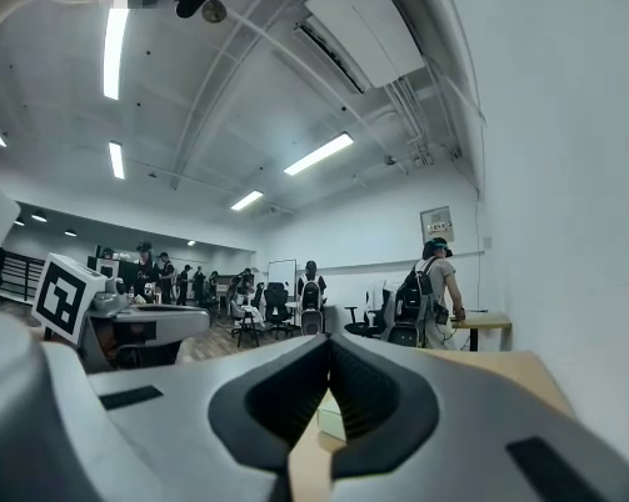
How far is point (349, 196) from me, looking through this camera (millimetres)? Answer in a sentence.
Relative to the camera, point (349, 196) sits at a depth of 3771 millimetres.
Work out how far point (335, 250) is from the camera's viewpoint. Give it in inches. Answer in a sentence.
The camera is separated from point (335, 250) by 153.2 inches.
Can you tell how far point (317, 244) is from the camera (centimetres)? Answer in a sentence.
Point (317, 244) appears at a camera distance of 427.4 centimetres.
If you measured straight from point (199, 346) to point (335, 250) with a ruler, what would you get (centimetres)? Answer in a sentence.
The distance from point (199, 346) to point (335, 250) is 311.2 centimetres.
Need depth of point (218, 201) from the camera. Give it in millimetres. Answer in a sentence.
Point (218, 201) appears at a camera distance of 5145 millimetres.
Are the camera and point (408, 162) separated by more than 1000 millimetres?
Yes.
